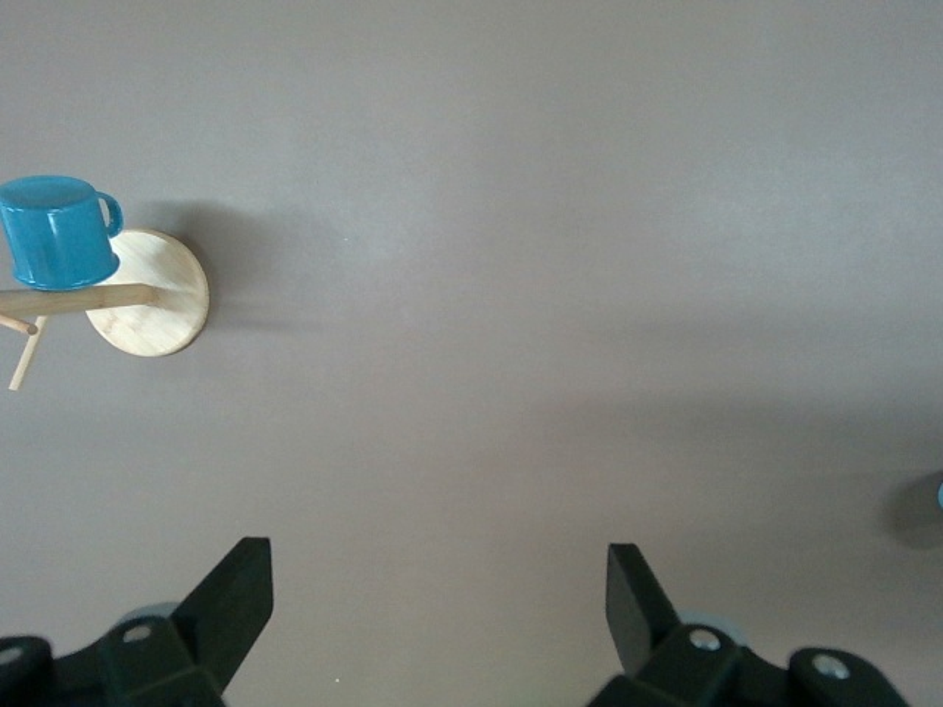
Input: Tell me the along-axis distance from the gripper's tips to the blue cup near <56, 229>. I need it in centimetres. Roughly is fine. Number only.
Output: 28
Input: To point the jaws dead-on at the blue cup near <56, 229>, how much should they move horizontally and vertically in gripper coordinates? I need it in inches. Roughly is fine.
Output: 12 to the left, 5 up
